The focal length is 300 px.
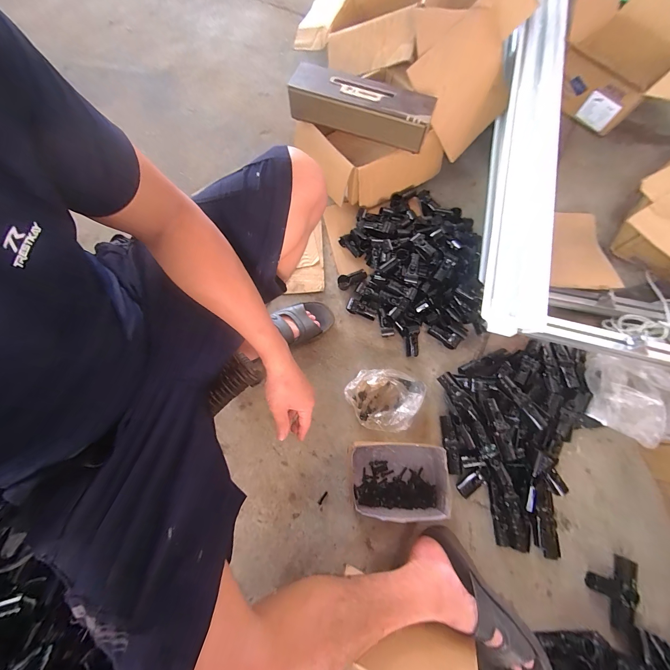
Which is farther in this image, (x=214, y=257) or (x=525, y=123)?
(x=525, y=123)

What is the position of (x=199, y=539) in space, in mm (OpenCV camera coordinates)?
(-175, 264, 381)

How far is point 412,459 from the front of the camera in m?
0.688

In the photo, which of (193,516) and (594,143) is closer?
(193,516)

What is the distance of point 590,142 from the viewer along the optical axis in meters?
1.061

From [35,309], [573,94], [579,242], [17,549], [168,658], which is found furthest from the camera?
[573,94]

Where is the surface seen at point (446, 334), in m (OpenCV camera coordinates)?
(0.289, -0.002, 0.765)

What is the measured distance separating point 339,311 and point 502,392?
444 mm

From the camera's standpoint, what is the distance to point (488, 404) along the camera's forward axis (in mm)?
683

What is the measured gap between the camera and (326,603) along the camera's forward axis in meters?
0.429

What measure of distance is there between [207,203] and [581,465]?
0.960 meters

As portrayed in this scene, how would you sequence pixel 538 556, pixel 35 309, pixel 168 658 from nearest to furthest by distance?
1. pixel 35 309
2. pixel 168 658
3. pixel 538 556

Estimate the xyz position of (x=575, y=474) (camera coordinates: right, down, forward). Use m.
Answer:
(0.565, 0.327, 0.696)

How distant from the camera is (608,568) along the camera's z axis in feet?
2.135

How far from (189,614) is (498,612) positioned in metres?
0.553

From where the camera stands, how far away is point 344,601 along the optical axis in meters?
0.446

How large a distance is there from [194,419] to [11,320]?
25.9 centimetres

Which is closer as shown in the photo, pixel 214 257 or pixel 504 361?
pixel 214 257

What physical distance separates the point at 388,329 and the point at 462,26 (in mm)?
841

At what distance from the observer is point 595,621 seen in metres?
0.619

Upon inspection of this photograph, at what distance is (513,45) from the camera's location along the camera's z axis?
3.481ft

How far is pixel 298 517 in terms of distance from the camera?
2.154 ft

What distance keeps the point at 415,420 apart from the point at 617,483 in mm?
486
